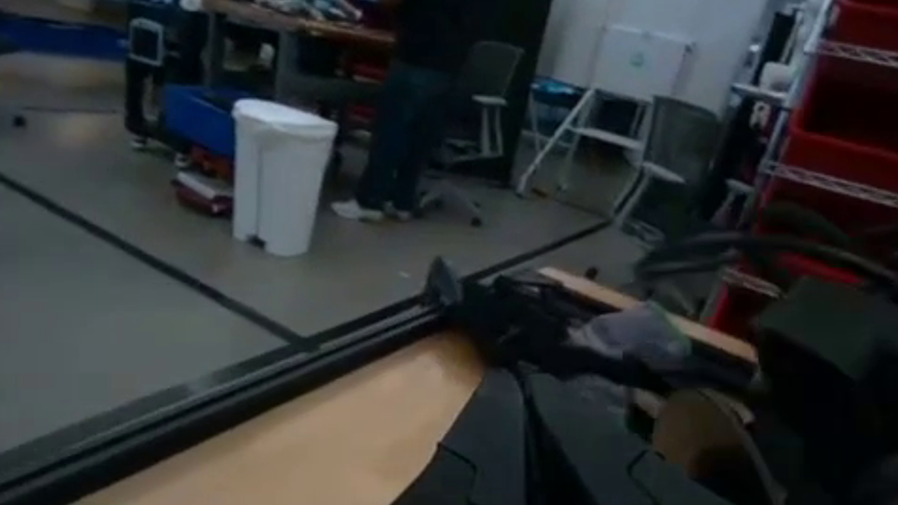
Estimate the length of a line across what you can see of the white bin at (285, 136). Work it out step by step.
Real size ≈ 36.7 cm
Edges: (236, 169), (319, 189)
Size in the image = √((319 - 236)² + (189 - 169)²) = 85 px
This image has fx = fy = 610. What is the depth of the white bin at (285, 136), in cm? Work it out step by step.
Depth = focal length × real size / size in the image = 610 × 36.7 / 85 = 263.4 cm
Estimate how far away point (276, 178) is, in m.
2.620
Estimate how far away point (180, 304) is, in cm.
213.5
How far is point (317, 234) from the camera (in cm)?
311.1
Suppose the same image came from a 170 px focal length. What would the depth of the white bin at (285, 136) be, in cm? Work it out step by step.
Depth = focal length × real size / size in the image = 170 × 36.7 / 85 = 73.4 cm
